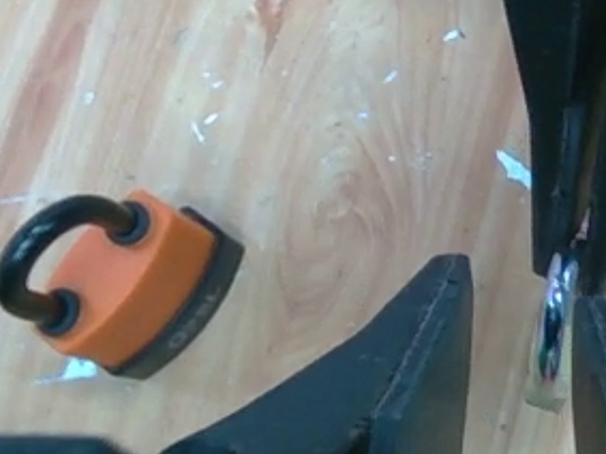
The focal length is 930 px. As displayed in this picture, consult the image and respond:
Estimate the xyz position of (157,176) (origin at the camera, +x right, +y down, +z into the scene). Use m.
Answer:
(-0.040, -0.015, 0.284)

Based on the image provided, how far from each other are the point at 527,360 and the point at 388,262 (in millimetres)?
47

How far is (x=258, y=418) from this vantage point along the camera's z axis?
0.10m

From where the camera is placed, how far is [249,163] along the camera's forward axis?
0.903 ft

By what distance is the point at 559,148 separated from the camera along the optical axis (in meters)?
0.15

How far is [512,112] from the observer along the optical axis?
10.01 inches

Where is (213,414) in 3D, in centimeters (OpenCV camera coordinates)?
(-2.2, 5.0, 26.0)

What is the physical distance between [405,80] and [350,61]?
0.060ft

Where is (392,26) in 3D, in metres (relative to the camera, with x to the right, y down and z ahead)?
(0.027, -0.059, 0.272)

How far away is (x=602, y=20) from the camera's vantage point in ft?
0.43

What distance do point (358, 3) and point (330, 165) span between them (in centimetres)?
5.1

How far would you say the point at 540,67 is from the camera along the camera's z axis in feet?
0.45

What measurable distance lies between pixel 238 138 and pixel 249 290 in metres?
0.04

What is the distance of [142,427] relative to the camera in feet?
0.87

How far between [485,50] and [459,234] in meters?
0.06

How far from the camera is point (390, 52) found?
27.1 centimetres

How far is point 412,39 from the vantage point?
269 mm
